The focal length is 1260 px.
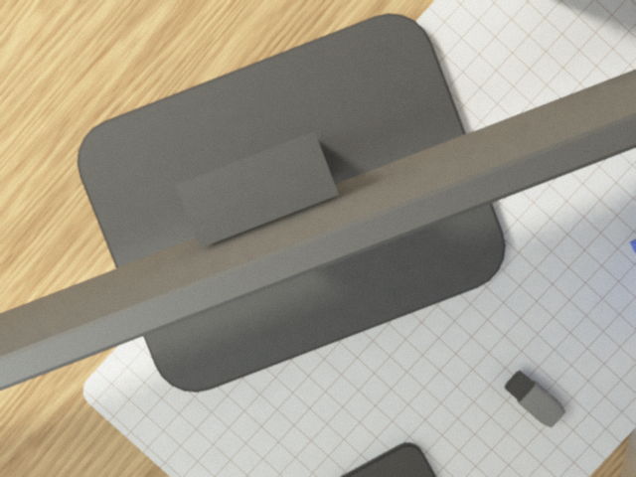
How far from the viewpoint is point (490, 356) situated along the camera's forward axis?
750 millimetres

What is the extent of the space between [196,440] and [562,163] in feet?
1.61

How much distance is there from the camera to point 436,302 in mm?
739

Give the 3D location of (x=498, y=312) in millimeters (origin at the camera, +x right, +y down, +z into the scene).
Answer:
(107, 44, 748)

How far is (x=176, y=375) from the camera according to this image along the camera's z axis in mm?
741

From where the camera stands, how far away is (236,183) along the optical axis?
46.4 cm

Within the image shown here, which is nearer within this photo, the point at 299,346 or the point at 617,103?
the point at 617,103

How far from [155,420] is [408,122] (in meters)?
0.23

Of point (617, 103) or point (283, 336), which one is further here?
point (283, 336)

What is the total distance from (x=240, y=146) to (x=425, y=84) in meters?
0.11

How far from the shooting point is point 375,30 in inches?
28.64

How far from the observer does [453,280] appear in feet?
2.42

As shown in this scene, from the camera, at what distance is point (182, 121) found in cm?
73.1

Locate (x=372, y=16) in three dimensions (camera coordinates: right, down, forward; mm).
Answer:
(32, -130, 738)

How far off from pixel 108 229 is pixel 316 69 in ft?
0.50

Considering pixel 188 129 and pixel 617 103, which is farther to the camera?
pixel 188 129

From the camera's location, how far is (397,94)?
73.0 cm
